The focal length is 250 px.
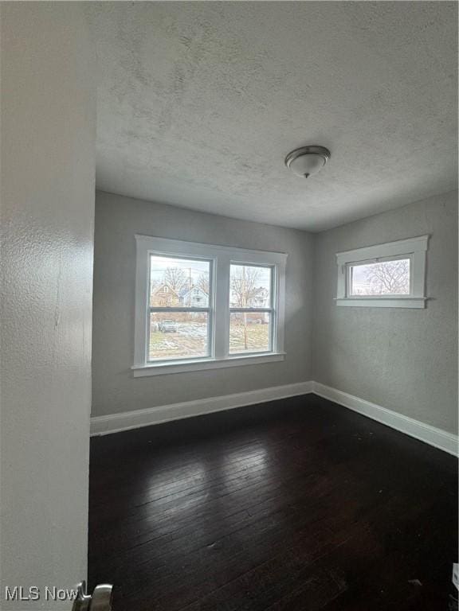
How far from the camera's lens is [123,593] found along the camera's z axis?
119 cm

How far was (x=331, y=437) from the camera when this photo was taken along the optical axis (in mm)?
2648

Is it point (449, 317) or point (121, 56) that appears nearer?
point (121, 56)

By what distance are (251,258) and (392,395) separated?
7.93 feet

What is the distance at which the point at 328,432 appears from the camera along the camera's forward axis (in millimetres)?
2744

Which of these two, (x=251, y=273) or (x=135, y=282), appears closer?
(x=135, y=282)

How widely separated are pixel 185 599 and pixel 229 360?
7.33 feet

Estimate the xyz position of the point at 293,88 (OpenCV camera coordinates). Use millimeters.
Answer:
(341, -1154, 1314)

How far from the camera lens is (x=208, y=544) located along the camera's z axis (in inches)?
57.1

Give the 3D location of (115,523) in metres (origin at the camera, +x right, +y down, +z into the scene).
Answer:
(-0.72, 1.39, 1.58)

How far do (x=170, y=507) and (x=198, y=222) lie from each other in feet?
9.24

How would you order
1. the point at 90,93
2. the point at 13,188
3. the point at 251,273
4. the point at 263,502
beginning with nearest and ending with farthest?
1. the point at 13,188
2. the point at 90,93
3. the point at 263,502
4. the point at 251,273

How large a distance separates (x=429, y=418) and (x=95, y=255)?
12.7 feet

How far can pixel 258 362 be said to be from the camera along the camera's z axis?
139 inches

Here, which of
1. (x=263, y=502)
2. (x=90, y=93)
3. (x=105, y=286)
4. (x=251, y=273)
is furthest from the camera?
(x=251, y=273)

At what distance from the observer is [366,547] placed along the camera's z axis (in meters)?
1.45

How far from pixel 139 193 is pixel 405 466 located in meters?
3.67

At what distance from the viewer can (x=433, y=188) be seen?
2.41 meters

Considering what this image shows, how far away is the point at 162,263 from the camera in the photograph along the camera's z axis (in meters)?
2.96

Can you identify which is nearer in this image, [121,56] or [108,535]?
[121,56]

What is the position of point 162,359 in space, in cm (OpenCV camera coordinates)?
(-80, 66, 297)

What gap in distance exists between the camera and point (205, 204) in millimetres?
2873

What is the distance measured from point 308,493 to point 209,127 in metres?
2.69
